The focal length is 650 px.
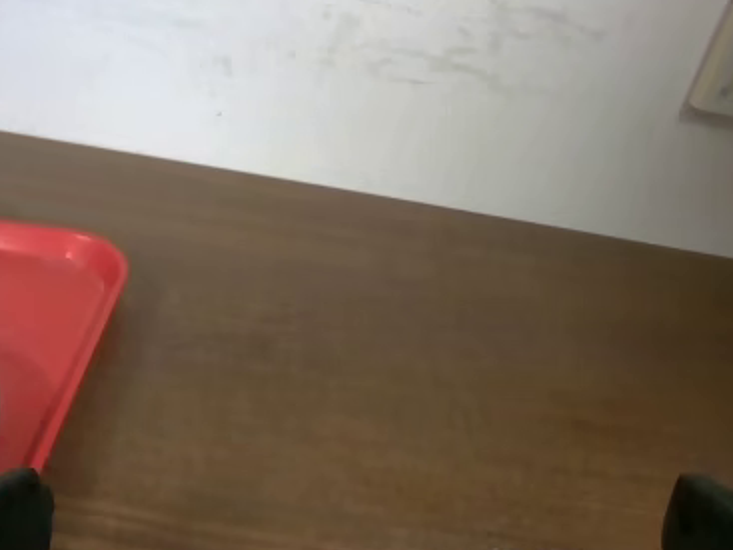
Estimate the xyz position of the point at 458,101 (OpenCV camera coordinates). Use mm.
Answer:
(83, -157, 585)

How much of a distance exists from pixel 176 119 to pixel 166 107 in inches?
0.53

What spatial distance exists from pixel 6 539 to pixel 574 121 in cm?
59.4

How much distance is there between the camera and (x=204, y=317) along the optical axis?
405mm

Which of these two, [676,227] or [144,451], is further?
[676,227]

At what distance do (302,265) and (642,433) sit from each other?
0.838 ft

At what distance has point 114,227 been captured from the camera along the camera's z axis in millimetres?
475

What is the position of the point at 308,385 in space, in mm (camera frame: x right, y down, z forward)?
(-33, 63, 372)

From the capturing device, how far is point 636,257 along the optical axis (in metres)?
0.63

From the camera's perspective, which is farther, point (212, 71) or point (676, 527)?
point (212, 71)

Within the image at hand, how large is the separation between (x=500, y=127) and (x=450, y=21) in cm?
10.7

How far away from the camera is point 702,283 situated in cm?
60.9

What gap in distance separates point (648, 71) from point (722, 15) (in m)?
0.07

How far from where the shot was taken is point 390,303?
1.523ft

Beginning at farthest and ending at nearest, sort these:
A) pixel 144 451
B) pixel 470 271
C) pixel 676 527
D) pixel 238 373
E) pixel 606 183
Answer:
pixel 606 183 → pixel 470 271 → pixel 238 373 → pixel 144 451 → pixel 676 527

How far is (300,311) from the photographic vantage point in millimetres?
434

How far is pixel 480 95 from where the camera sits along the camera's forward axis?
1.911 ft

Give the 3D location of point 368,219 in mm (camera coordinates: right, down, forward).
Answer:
(2, -50, 579)

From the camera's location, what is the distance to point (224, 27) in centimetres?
54.2

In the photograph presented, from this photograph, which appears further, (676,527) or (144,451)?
(144,451)

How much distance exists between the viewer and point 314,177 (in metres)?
0.61

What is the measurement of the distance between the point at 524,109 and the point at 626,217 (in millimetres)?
161

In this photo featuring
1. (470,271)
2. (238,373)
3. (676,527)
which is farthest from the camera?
(470,271)
